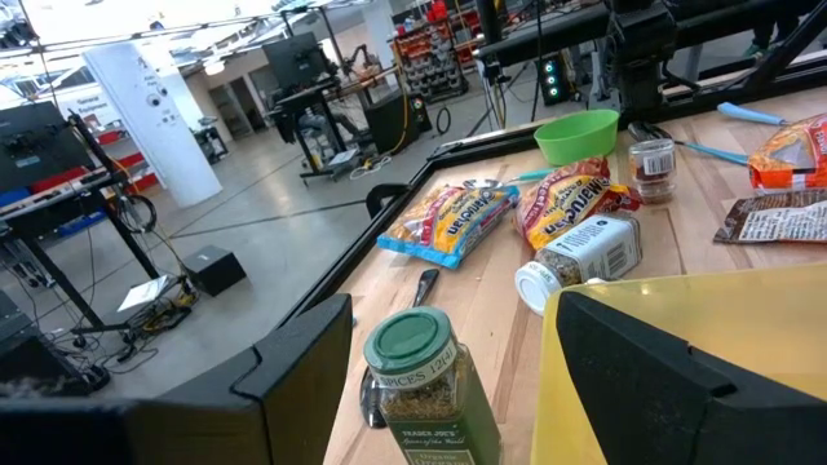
Query: Does nudging the spice jar at (596,252) on its left side, as the camera sees it, move it farther or closer, relative to the green-lidded jar at (434,407)?
Result: farther
Query: After a horizontal flip of the picture, would the spice jar at (596,252) sit further to the left or right than the green-lidded jar at (434,407)?
Result: left
